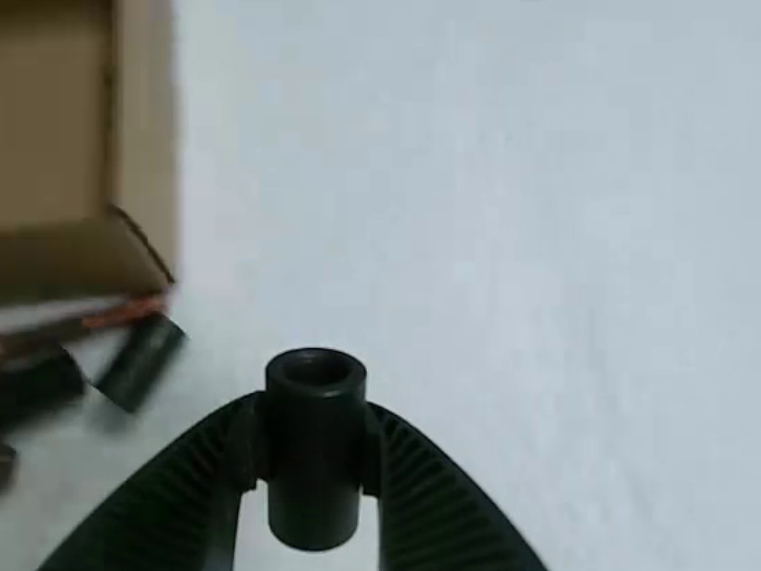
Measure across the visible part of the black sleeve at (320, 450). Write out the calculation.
Real size ≈ 4.5 cm
Edges: (320, 348), (320, 551)
Size in pixels = 551 - 348 = 203 px
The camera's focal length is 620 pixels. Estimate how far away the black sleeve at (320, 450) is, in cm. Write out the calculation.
Depth = focal length · real size / size in pixels = 620 · 4.5 / 203 = 13.7 cm
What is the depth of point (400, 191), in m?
0.260
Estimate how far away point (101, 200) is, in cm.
27.0
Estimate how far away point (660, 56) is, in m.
0.273
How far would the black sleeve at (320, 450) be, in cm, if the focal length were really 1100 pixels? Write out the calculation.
Depth = focal length · real size / size in pixels = 1100 · 4.5 / 203 = 24.4 cm
